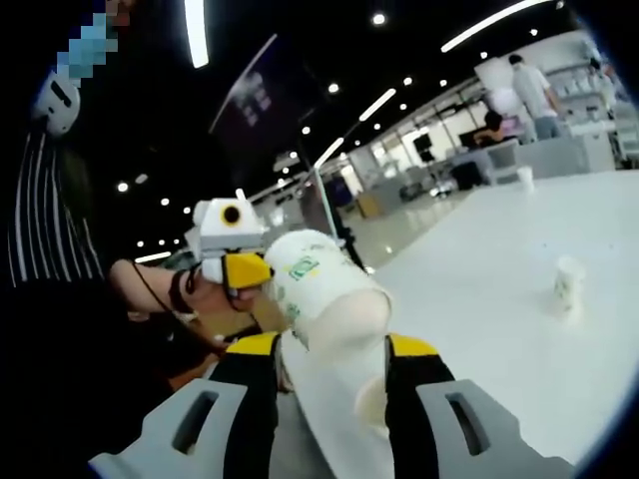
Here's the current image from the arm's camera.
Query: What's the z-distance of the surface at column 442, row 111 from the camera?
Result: About 156.0 in.
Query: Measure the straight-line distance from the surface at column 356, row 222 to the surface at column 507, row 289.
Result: About 212.8 in.
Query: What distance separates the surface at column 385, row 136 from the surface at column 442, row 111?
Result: About 66.3 in.
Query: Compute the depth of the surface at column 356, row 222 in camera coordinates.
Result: About 222.2 in.
